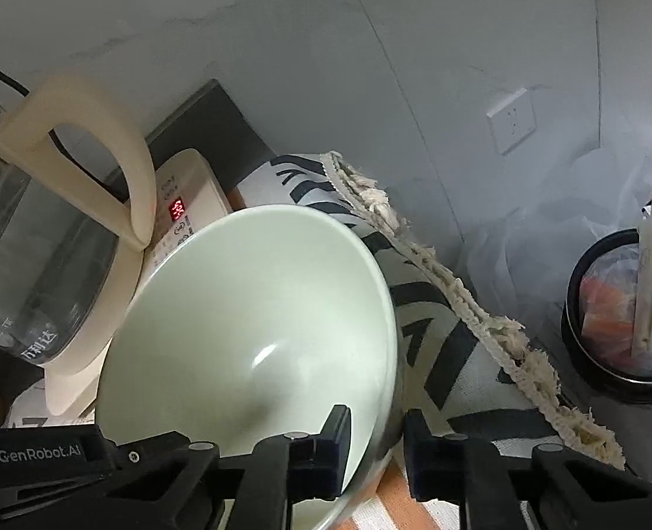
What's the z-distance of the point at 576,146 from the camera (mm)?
708 mm
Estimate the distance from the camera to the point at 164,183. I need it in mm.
347 mm
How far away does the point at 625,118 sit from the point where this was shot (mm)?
622 mm
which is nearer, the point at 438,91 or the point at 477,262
the point at 438,91
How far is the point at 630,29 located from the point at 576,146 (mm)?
276 mm
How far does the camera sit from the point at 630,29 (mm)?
473 mm
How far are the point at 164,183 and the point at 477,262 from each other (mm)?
551 mm
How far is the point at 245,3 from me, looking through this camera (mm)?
341 mm
